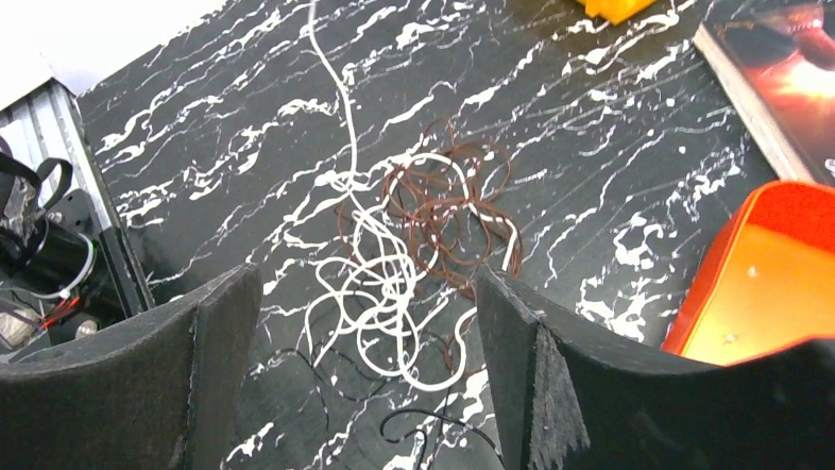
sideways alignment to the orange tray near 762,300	24.4 centimeters to the right
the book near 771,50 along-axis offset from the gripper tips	25.0 centimeters
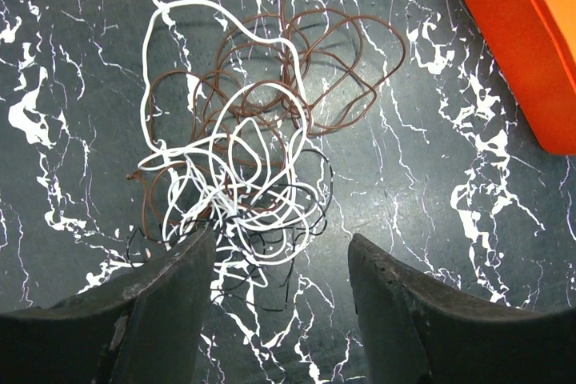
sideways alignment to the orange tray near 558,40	17.9 centimeters to the right
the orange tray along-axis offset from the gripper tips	13.6 centimeters
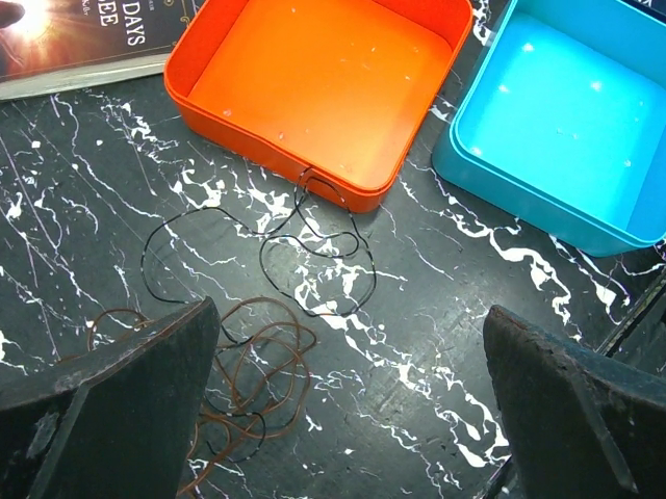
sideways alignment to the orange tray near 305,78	3.9 centimeters to the left
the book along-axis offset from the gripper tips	26.8 centimeters
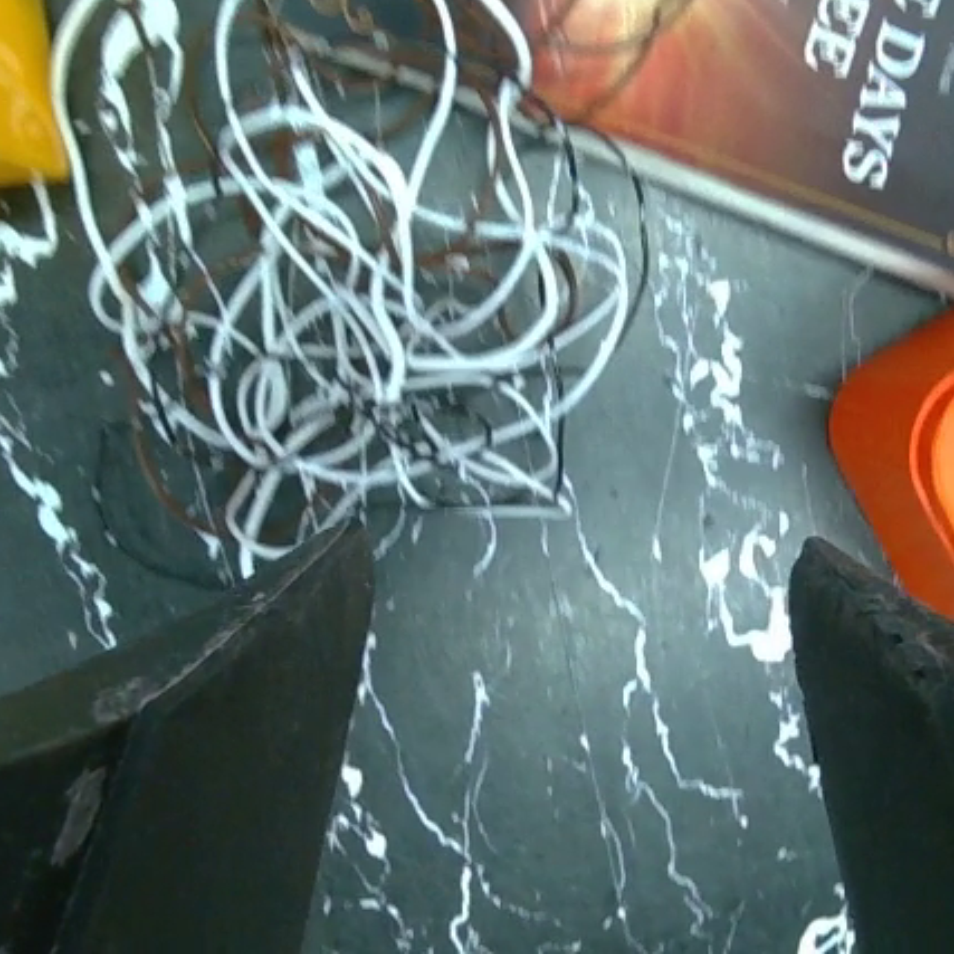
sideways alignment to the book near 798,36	6.0 centimeters to the right
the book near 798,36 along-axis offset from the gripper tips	16.8 centimeters
